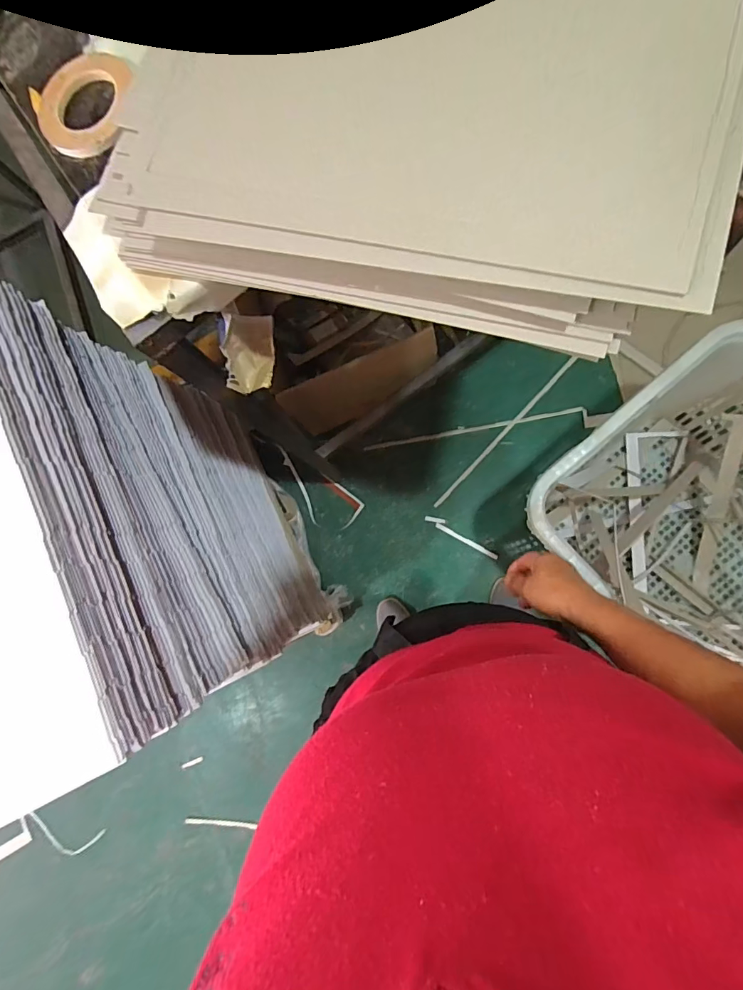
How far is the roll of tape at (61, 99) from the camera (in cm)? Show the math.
Edges: (82, 54), (82, 160)
Physical span: about 12.2 cm
Span in pixels = 160 - 54 = 106 px
Focal length: about 450 px
Distance = focal length * physical span / span in pixels = 450 * 12.2 / 106 = 51.8 cm
